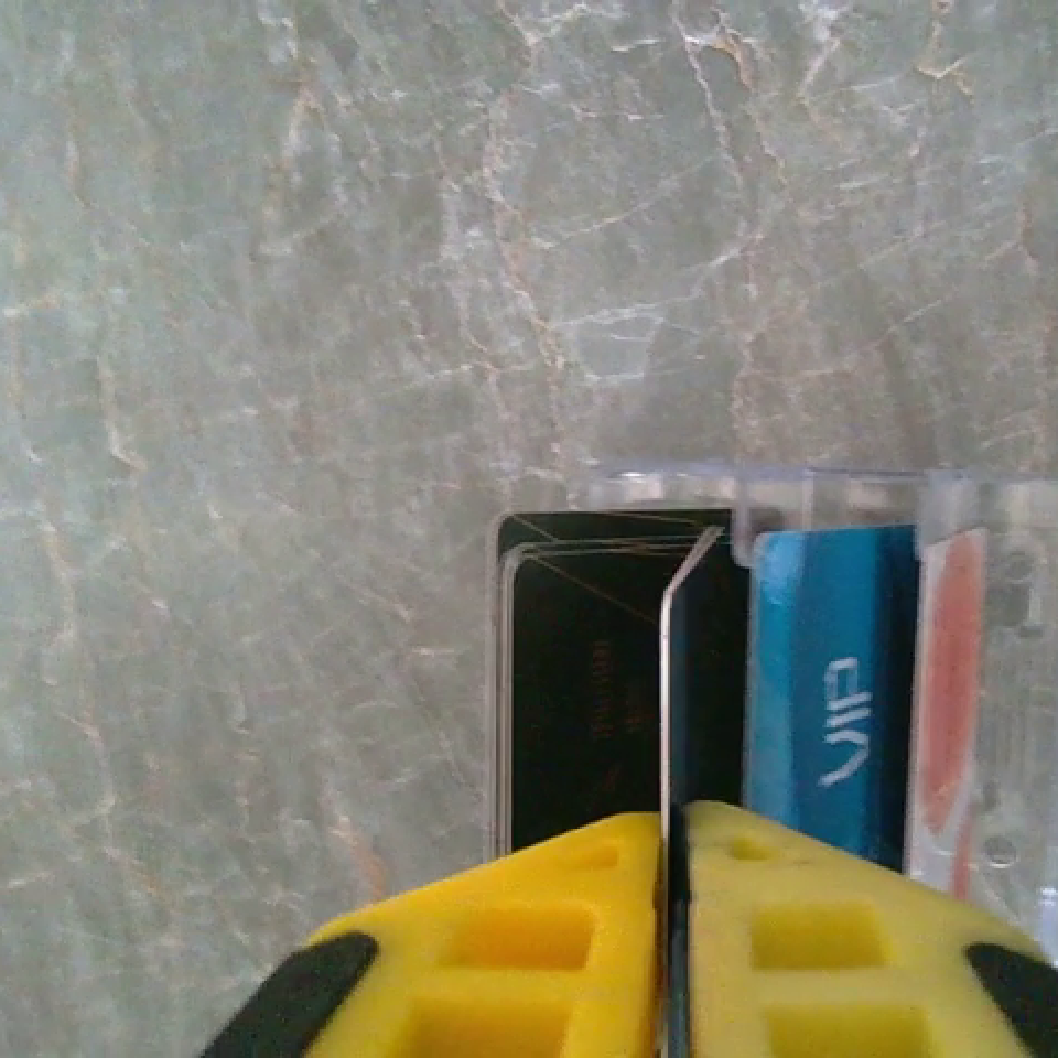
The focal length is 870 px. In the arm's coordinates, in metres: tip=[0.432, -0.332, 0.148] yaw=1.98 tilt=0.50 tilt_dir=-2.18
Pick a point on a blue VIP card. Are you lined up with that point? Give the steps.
Blue VIP card: pixel (834, 686)
Spot straight below the gripper: (730, 761)
Gap right in the image: about 0.013 m
Gap up in the image: about 0.007 m
Image right, in the arm's axes = (cos(yaw), sin(yaw)) = (cos(1.98), sin(1.98)) = (-0.398, 0.917)
Image up, in the arm's axes = (-sin(yaw), cos(yaw)) = (-0.917, -0.398)
Move = gap right * image right + gap up * image up = 0.013 * (-0.398, 0.917) + 0.007 * (-0.917, -0.398) = (-0.012, 0.009) m
Goal = tip + move = (0.432, -0.332) + (-0.012, 0.009) = (0.420, -0.323) m
Distance to move = sqrt((-0.012)^2 + 0.009^2) = 0.015 m
Lined up (within 0.02 m)? 0.015 < 0.02, so yes
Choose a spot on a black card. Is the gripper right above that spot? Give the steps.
Black card: pixel (576, 686)
Spot straight below the gripper: (730, 761)
Gap right in the image: about -0.019 m
Gap up in the image: about 0.012 m
Image right, in the arm's axes = (cos(yaw), sin(yaw)) = (cos(1.98), sin(1.98)) = (-0.398, 0.917)
Image up, in the arm's axes = (-sin(yaw), cos(yaw)) = (-0.917, -0.398)
Move = gap right * image right + gap up * image up = -0.019 * (-0.398, 0.917) + 0.012 * (-0.917, -0.398) = (-0.003, -0.022) m
Goal = tip + move = (0.432, -0.332) + (-0.003, -0.022) = (0.429, -0.354) m
Distance to move = sqrt((-0.003)^2 + (-0.022)^2) = 0.022 m
Lined up (within 0.02 m)? 0.022 >= 0.02, so no
